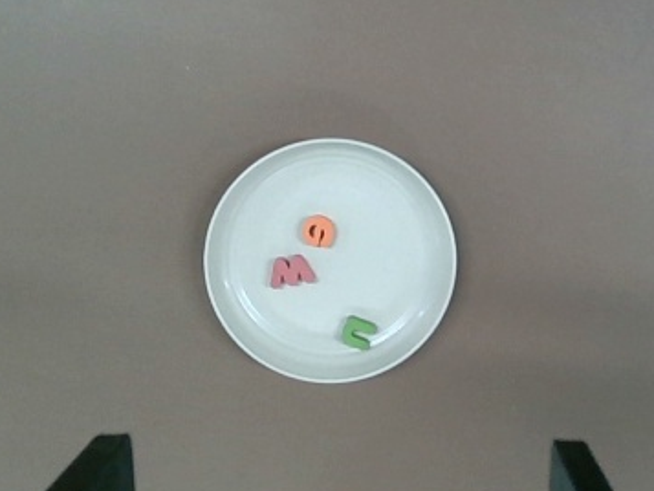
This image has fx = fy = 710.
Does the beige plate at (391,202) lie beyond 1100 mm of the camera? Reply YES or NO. NO
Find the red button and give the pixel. not in the image
